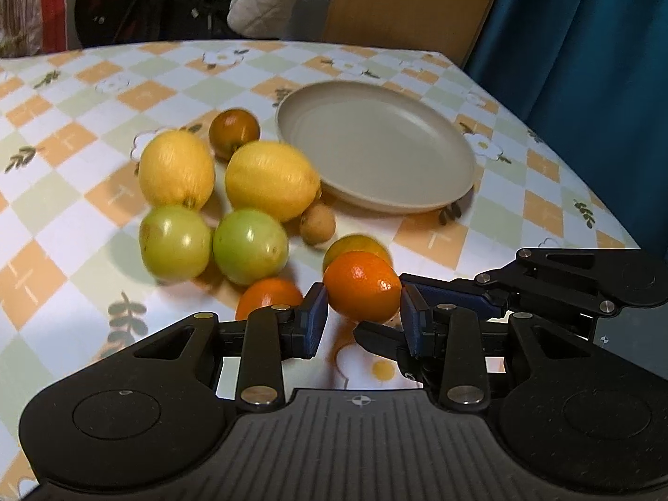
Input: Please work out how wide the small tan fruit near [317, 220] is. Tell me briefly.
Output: 24mm, roughly.
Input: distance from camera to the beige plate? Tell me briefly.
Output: That's 340mm.
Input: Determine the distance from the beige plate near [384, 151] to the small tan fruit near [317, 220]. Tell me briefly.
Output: About 135mm.
